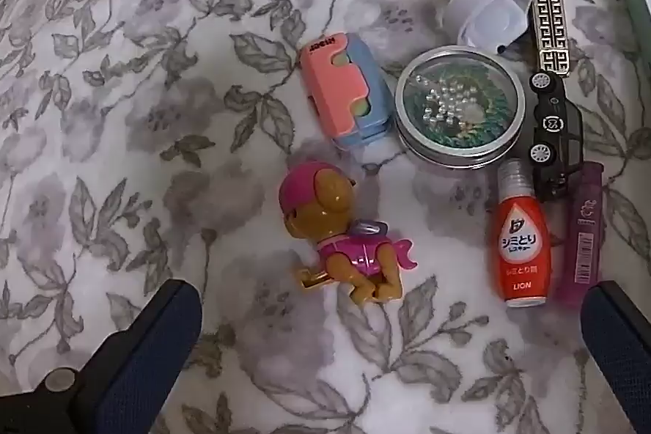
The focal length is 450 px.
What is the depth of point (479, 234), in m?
0.23
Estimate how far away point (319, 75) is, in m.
0.26
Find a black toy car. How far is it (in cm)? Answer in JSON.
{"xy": [555, 152], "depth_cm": 20.9}
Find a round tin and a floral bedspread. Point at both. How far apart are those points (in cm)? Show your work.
Round tin: at (457, 103), depth ≈ 23.3 cm
Floral bedspread: at (98, 133), depth ≈ 28.0 cm
Offset across the image ≈ 24.8 cm
Depth offset = 28.0 - 23.3 = 4.7 cm
Distance = √(offset across the image² + depth offset²) = √(24.8² + 4.7²) = 25.2 cm
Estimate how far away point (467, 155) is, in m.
0.21
